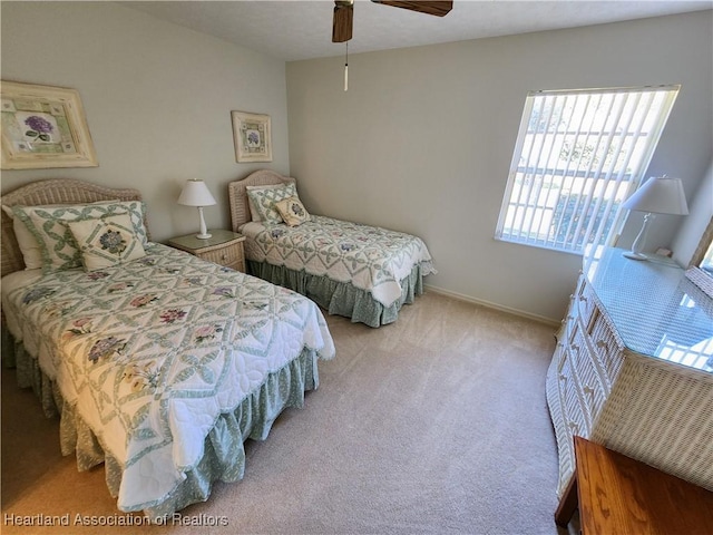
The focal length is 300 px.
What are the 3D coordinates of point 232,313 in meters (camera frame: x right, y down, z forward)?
(-0.64, 0.24, 1.54)

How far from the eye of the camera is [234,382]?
129cm

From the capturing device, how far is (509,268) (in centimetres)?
280

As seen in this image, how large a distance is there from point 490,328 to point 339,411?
159 cm

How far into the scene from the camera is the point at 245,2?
2.02 metres

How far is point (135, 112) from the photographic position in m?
2.33

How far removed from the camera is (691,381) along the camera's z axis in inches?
38.3

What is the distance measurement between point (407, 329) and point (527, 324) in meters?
1.12

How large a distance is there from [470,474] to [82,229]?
2.65 m

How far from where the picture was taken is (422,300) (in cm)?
311

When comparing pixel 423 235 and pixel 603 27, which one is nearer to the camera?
pixel 603 27

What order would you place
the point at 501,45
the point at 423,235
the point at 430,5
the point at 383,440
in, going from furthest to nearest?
the point at 423,235 → the point at 501,45 → the point at 383,440 → the point at 430,5

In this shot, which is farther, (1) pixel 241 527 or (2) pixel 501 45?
(2) pixel 501 45

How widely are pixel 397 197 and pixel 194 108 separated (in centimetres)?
206

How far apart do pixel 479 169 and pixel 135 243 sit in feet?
9.27

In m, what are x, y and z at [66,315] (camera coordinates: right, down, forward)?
(-1.41, 0.24, 1.46)

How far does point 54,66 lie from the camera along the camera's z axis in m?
1.92

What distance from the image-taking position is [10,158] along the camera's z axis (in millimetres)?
1835

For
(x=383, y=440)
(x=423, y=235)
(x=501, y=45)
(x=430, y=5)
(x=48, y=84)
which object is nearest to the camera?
(x=430, y=5)

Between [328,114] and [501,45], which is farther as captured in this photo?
[328,114]

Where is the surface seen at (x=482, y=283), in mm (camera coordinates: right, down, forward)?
(1256, 161, 2986)

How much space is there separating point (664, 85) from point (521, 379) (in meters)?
2.12

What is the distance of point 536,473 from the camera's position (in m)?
1.48
